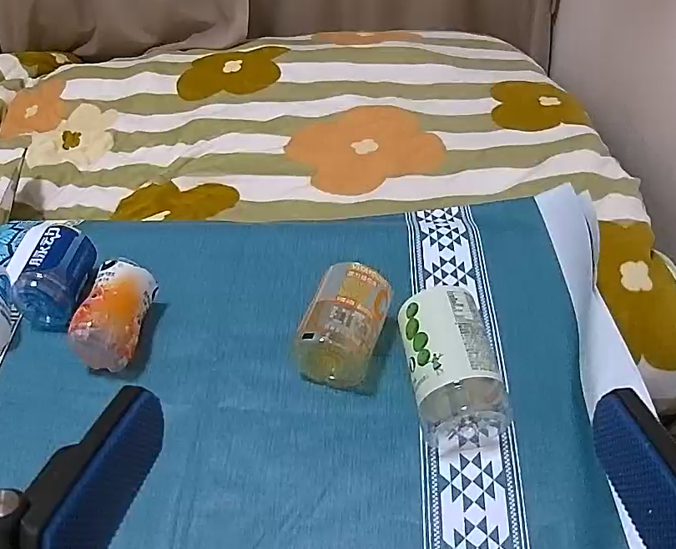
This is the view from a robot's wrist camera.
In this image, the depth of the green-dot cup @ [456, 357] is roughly 32.7cm.
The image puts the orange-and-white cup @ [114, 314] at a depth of 38.4cm.
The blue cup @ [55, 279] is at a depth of 41.3cm.
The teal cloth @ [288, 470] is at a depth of 34.2cm.
